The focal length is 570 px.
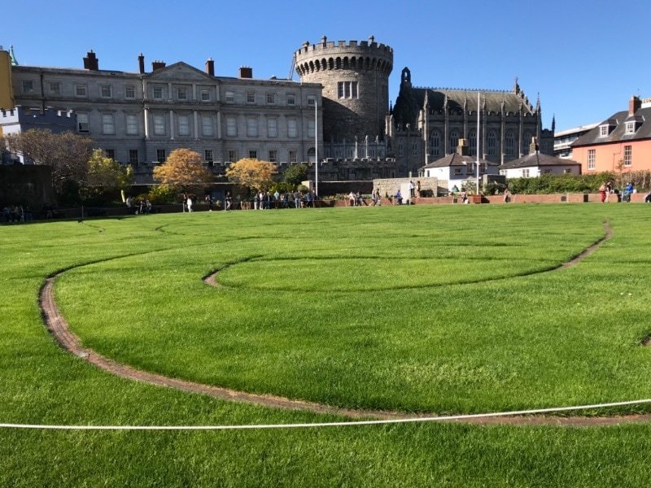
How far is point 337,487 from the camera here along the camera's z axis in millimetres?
3812

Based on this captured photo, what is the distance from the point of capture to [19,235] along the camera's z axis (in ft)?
69.7

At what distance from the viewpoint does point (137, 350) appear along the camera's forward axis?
643 cm

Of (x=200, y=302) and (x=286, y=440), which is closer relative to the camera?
(x=286, y=440)

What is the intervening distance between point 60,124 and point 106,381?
4960 cm

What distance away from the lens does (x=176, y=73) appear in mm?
73000

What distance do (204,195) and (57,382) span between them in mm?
50663

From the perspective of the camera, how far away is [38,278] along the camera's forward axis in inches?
440

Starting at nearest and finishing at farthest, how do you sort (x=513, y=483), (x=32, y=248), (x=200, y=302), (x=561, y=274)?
(x=513, y=483) → (x=200, y=302) → (x=561, y=274) → (x=32, y=248)

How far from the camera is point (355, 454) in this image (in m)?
4.18

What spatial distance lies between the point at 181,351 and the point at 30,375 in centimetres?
150

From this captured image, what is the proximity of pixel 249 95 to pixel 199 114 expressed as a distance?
7365mm

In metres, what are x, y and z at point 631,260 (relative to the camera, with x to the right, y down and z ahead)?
(6.29, 0.34, 11.83)

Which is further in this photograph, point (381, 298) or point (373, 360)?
point (381, 298)

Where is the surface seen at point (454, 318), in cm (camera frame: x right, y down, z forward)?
(167, 96, 743)

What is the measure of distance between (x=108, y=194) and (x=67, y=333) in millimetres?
42329

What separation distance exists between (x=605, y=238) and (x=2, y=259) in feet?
51.9

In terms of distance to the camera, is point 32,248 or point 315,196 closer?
point 32,248

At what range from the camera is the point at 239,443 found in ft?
14.3

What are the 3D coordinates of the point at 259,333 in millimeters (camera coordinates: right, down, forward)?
(-796, 1092, 6980)

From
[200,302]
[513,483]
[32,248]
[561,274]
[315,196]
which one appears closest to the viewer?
[513,483]

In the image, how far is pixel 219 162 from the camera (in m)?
72.0

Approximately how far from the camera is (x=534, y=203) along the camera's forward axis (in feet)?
127
